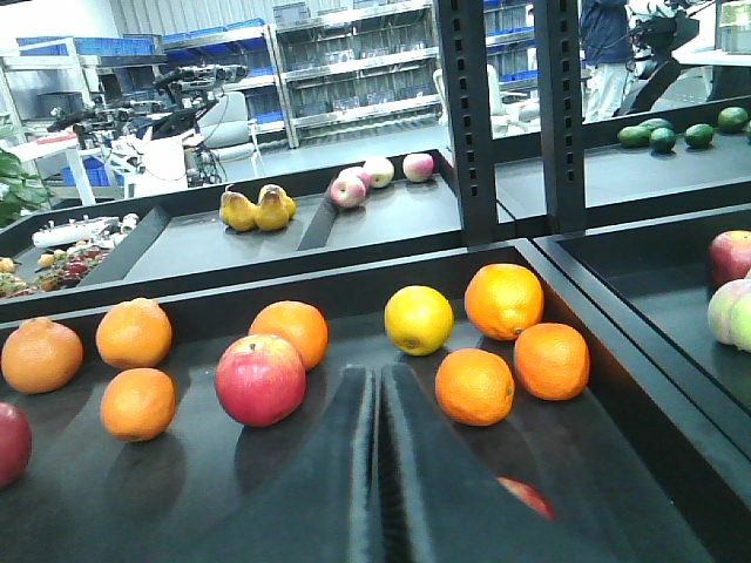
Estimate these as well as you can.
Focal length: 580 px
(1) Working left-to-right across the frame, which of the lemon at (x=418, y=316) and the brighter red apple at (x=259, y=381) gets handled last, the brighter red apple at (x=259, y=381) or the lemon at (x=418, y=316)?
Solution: The lemon.
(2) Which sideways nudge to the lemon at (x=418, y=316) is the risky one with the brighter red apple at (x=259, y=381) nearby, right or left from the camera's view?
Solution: Left.
